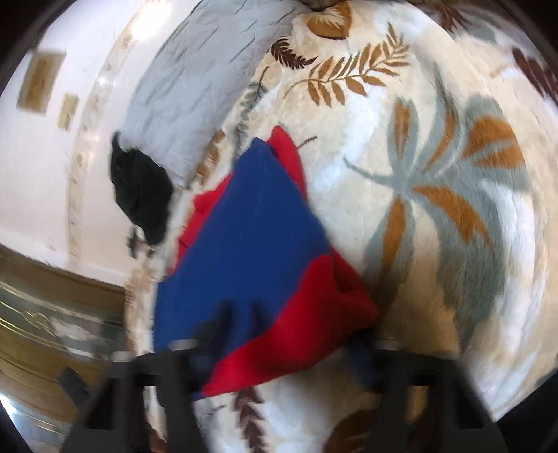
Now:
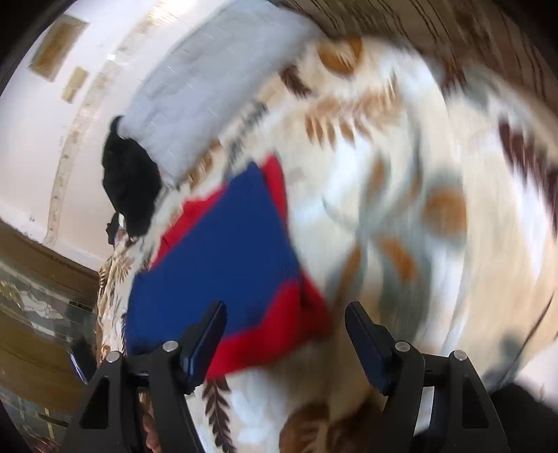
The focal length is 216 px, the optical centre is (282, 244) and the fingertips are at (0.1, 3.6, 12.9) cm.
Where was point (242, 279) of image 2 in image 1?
[262, 267]
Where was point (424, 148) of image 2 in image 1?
[448, 82]
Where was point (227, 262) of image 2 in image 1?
[244, 251]
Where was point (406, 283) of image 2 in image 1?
[469, 238]
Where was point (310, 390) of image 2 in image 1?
[358, 396]
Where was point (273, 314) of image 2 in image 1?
[301, 301]
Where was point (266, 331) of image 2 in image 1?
[296, 324]
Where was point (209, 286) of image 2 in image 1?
[228, 282]
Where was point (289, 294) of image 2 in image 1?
[318, 275]
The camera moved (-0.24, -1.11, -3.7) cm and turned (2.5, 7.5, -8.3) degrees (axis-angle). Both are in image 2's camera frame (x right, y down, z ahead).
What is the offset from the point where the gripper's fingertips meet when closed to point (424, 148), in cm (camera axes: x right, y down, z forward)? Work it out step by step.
Match in image 1: (448, 82)
Lens distortion: too large to triangulate
Estimated depth ≈ 13.9 cm
Right of the camera ≈ 12.0 cm
Down from the camera ≈ -8.2 cm
Offset = (right, down, depth) − fingertips = (12.0, -8.2, 13.9) − (0.1, 3.6, 12.9) = (11.9, -11.8, 1.0) cm
If I closed now, would that point be between the fingertips? no
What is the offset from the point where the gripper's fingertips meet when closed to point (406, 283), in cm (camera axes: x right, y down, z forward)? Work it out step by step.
Match in image 1: (469, 238)
Lens distortion: too large to triangulate
Estimated depth ≈ 12.0 cm
Right of the camera ≈ 7.9 cm
Down from the camera ≈ 2.5 cm
Offset = (right, down, depth) − fingertips = (7.9, 2.5, 12.0) − (0.1, 3.6, 12.9) = (7.8, -1.1, -0.9) cm
If I closed now, would that point be between the fingertips? no
